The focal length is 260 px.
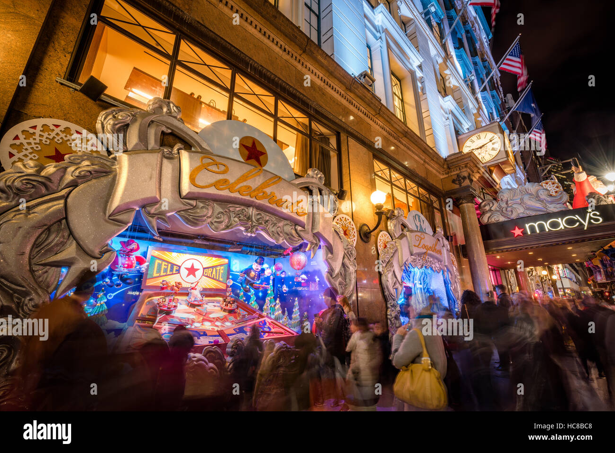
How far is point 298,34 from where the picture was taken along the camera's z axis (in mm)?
6858

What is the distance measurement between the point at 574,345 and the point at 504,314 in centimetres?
411

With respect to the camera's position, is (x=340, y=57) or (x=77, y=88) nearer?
(x=77, y=88)

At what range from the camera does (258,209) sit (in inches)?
183

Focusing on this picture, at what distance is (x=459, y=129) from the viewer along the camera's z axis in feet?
56.3

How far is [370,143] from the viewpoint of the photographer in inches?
348

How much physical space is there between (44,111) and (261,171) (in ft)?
9.71

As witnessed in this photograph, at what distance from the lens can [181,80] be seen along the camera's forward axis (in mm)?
6676

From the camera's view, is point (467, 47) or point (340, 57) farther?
point (467, 47)

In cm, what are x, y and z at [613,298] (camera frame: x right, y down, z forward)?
(2590, 609, 2170)

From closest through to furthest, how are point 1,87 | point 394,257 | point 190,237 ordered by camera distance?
1. point 1,87
2. point 190,237
3. point 394,257

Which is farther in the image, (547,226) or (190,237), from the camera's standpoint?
(547,226)

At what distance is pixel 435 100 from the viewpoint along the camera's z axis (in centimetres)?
1464

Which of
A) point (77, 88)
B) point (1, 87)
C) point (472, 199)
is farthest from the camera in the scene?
point (472, 199)

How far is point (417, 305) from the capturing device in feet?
28.7

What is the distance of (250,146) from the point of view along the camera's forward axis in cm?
514

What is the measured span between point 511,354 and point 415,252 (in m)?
5.17

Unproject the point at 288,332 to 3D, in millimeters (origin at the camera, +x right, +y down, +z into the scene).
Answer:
(-468, 2534, 6126)

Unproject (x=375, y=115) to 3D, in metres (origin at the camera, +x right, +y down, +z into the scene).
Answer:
(2.48, -4.02, 9.33)

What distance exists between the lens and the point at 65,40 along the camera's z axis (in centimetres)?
367

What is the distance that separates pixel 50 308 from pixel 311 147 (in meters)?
6.03

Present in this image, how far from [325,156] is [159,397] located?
261 inches

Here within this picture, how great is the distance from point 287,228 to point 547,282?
3867 cm
